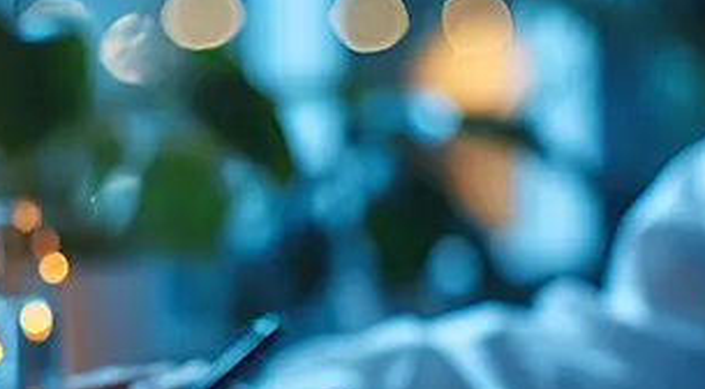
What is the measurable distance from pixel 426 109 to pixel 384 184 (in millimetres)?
143

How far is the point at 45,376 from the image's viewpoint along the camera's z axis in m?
1.11

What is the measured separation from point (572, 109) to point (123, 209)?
51.2 inches

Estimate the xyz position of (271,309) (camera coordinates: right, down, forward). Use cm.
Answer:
(-9, 13, 190)

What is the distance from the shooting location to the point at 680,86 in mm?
2288

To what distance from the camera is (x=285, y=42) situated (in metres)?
2.59

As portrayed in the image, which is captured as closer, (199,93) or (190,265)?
(199,93)

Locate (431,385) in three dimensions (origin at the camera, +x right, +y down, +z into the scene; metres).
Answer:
(0.05, 0.13, 1.12)

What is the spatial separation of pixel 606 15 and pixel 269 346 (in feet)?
4.64

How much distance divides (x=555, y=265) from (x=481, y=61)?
357 millimetres

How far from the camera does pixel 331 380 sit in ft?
3.68

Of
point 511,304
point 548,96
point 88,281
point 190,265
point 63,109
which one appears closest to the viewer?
point 63,109

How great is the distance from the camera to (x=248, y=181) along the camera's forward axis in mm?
1678

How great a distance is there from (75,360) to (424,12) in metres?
1.26

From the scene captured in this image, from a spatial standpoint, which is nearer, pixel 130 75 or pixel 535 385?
pixel 535 385

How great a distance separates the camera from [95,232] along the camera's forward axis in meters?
1.45

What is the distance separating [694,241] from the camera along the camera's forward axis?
1178 millimetres

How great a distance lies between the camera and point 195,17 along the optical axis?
2.25 metres

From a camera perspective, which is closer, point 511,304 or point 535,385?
point 535,385

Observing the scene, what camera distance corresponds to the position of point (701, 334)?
1.17m

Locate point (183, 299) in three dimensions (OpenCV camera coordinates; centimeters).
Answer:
(-22, 14, 212)

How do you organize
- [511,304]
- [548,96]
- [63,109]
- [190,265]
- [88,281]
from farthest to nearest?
[548,96]
[511,304]
[190,265]
[88,281]
[63,109]

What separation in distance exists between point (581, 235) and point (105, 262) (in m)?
1.36
